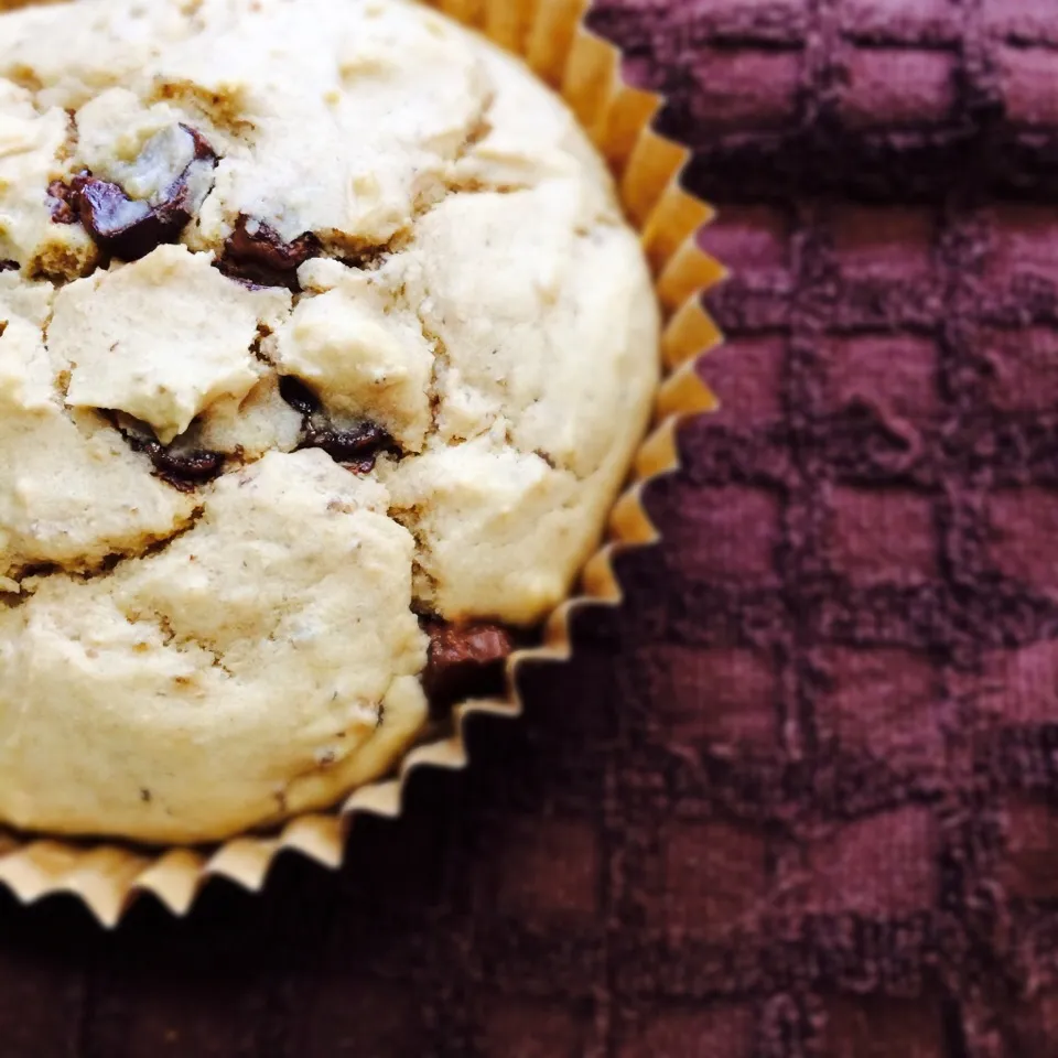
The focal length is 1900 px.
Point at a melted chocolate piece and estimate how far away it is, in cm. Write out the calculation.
Pixel: (129, 213)
Edges: (56, 222), (215, 164)
Size in the image = √((215 − 56)² + (222 − 164)²) = 169 px
True size ≈ 1.3 cm
Depth = focal length × true size / size in the image = 1900 × 1.3 / 169 = 14.6 cm
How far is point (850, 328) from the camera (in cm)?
18.1
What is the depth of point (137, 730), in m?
0.147
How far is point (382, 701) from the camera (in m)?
0.153
